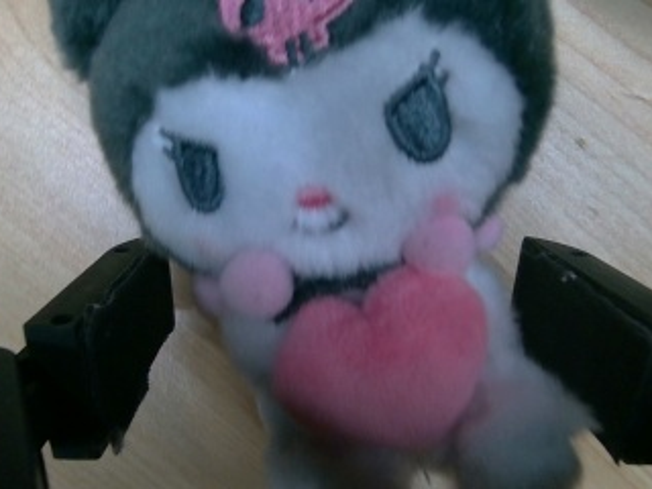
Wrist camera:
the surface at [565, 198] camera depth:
0.109 m.
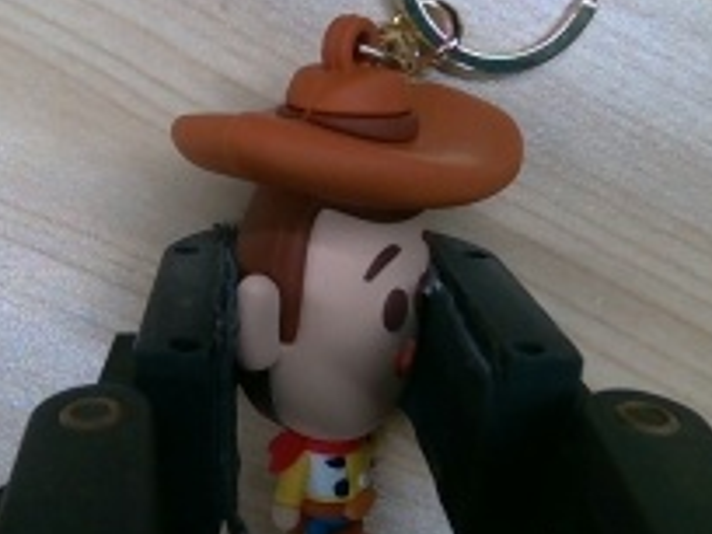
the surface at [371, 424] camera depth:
0.088 m.
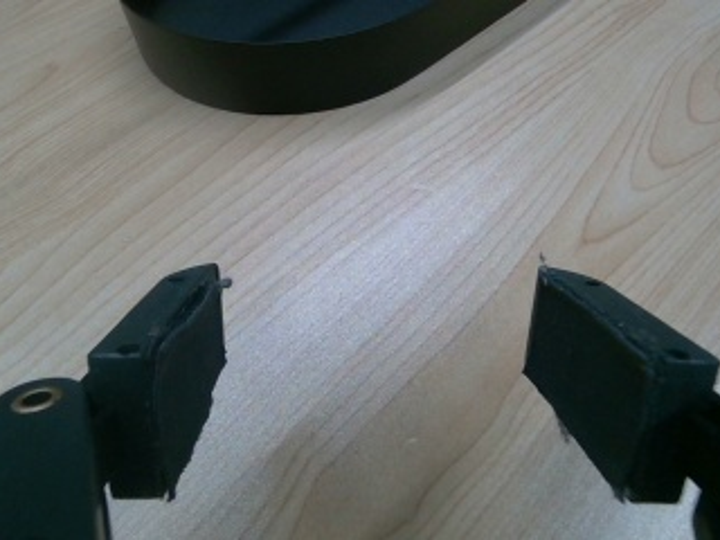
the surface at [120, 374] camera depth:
0.066 m.
